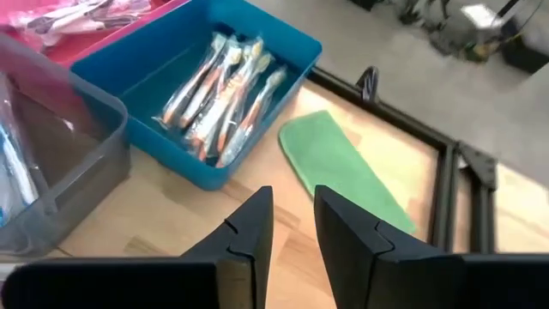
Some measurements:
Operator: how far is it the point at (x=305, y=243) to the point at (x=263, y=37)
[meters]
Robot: 0.30 m
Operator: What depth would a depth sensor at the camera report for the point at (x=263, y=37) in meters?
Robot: 0.41 m
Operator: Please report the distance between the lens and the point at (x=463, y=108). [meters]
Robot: 2.00 m
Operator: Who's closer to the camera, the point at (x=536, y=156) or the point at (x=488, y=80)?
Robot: the point at (x=536, y=156)
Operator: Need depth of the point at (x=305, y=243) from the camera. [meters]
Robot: 0.29 m
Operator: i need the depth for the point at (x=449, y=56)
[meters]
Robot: 2.37 m
